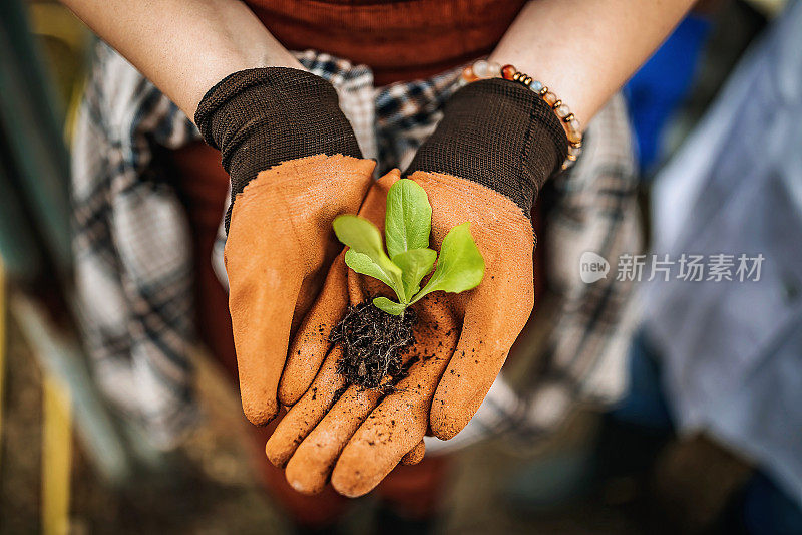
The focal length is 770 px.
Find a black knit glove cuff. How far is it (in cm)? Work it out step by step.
Pixel: (273, 119)
Endpoints: (196, 123), (347, 119)
Apparent size = sqrt((347 - 196)^2 + (123 - 119)^2) = 151 px
True size ≈ 7.6 cm
Depth = focal length * true size / apparent size = 770 * 7.6 / 151 = 38.8 cm
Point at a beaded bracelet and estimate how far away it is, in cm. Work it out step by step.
Pixel: (540, 90)
Endpoints: (478, 60), (581, 138)
Apparent size = sqrt((581 - 478)^2 + (138 - 60)^2) = 129 px
True size ≈ 6.9 cm
Depth = focal length * true size / apparent size = 770 * 6.9 / 129 = 41.2 cm
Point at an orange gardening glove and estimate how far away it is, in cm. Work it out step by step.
Pixel: (441, 318)
Endpoints: (318, 490), (537, 98)
Apparent size = sqrt((537 - 318)^2 + (490 - 98)^2) = 449 px
True size ≈ 21.9 cm
Depth = focal length * true size / apparent size = 770 * 21.9 / 449 = 37.6 cm
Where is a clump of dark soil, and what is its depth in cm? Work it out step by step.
Pixel: (373, 345)
Endpoints: (370, 387), (371, 300)
Apparent size = sqrt((371 - 370)^2 + (387 - 300)^2) = 87 px
True size ≈ 4.3 cm
Depth = focal length * true size / apparent size = 770 * 4.3 / 87 = 38.1 cm
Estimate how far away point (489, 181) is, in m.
0.382
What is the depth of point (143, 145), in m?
0.455
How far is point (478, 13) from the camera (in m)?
0.414
